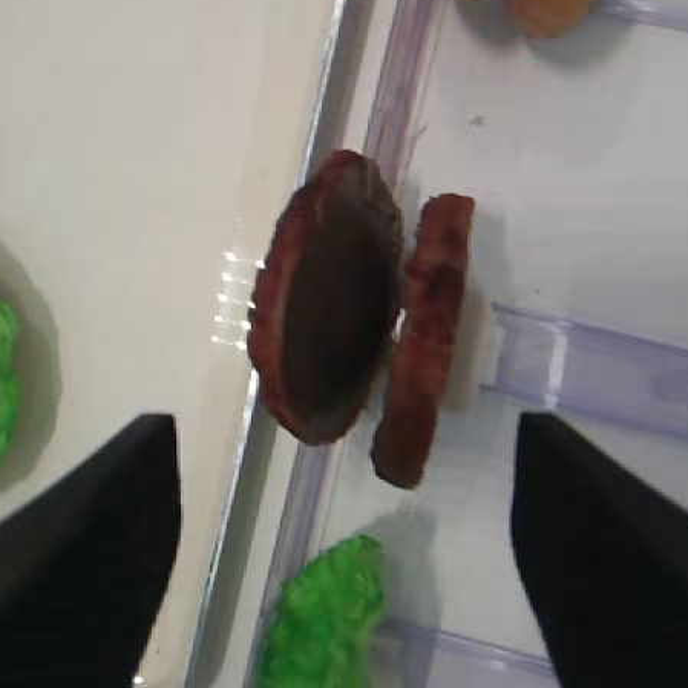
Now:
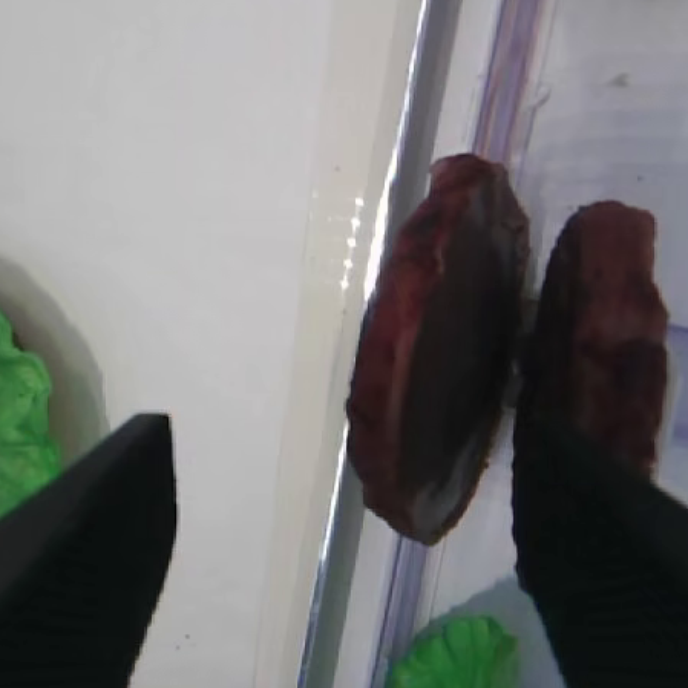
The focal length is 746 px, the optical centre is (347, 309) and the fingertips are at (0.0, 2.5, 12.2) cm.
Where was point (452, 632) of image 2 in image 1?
[336, 554]
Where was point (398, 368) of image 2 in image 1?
[283, 279]
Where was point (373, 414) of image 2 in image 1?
[264, 314]
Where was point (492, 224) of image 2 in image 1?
[367, 204]
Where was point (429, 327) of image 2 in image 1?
[310, 256]
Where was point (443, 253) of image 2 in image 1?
[321, 207]
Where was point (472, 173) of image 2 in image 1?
[347, 160]
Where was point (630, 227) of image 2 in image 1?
[455, 204]
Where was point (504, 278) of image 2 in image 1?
[381, 253]
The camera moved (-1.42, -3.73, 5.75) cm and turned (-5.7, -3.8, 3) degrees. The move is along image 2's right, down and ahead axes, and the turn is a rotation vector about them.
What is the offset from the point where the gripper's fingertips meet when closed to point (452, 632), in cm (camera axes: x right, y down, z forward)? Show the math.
In image 1: (336, 554)
Lens distortion: small
Without the rotation = (336, 554) rotated by (5.7, 3.8, -3) degrees = (396, 473)
Parallax in y = 473 - 632 = -159 px
Pixels from centre = 473 - 309 = 164 px
Depth = (focal length * move down - pixels from centre * move ahead) / parallax = (746 * (-3.73) - 164 * 5.75) / (-159) = (-2782.58 - 943) / (-159) = -3725.58 / (-159) = 23.4 cm
Right of the camera = (x - centre x) * depth / focal length = (452 - 347) * 23.4 / 746 = 3.3 cm
Down from the camera = (y - centre y) * depth / focal length = (632 - 309) * 23.4 / 746 = 10.1 cm
Offset = (right, down, depth) - fingertips = (3.3, 10.1, 23.4) - (0.0, 2.5, 12.2) = (3.3, 7.6, 11.2) cm
Between the fingers? no
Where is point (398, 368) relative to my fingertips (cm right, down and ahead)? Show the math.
In image 1: (283, 279)
Lens distortion: small
Without the rotation = (283, 279) rotated by (5.7, 3.8, -3) degrees = (329, 206)
Parallax in y = 206 - 368 = -162 px
Pixels from centre = 206 - 309 = -103 px
Depth = (focal length * move down - pixels from centre * move ahead) / parallax = (746 * (-3.73) - (-103) * 5.75) / (-162) = (-2782.58 - (-592.25)) / (-162) = -2190.33 / (-162) = 13.5 cm
Right of the camera = (x - centre x) * depth / focal length = (398 - 347) * 13.5 / 746 = 0.9 cm
Down from the camera = (y - centre y) * depth / focal length = (368 - 309) * 13.5 / 746 = 1.1 cm
Offset = (right, down, depth) - fingertips = (0.9, 1.1, 13.5) - (0.0, 2.5, 12.2) = (0.9, -1.4, 1.3) cm
Between the fingers? no
